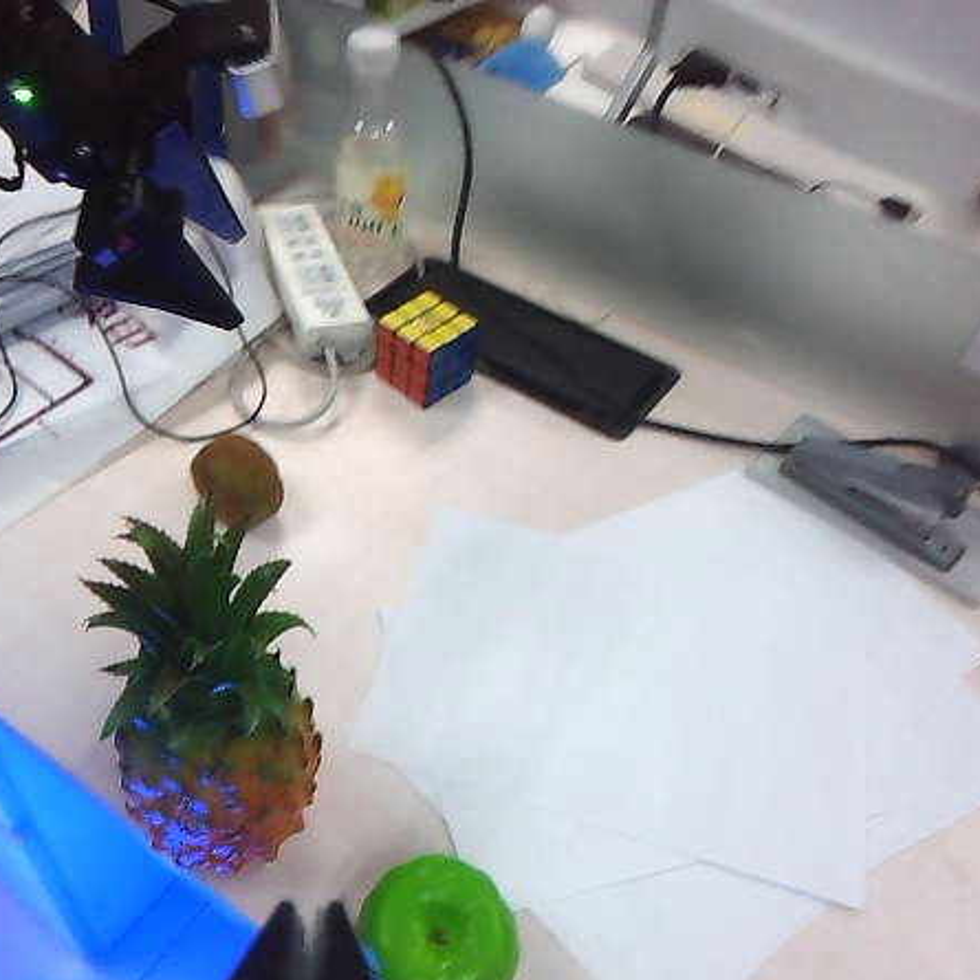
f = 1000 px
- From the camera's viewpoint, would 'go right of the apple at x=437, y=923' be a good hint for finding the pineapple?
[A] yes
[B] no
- [B] no
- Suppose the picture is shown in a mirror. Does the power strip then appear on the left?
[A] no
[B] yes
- [A] no
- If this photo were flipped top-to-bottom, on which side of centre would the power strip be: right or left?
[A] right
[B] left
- [B] left
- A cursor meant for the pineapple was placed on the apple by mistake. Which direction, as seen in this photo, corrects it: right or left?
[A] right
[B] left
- [B] left
